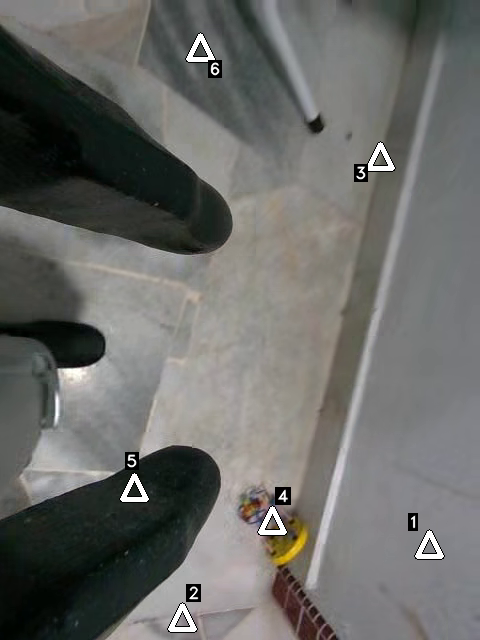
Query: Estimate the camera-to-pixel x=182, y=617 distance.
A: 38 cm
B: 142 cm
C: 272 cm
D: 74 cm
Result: D
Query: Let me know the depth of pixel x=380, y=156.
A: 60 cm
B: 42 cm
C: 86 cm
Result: C
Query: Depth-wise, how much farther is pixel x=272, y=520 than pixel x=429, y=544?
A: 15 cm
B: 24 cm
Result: B
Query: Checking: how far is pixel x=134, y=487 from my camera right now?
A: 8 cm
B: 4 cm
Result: A
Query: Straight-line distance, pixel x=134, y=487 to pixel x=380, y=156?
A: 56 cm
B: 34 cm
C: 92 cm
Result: C
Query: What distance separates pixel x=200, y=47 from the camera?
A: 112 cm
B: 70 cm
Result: B
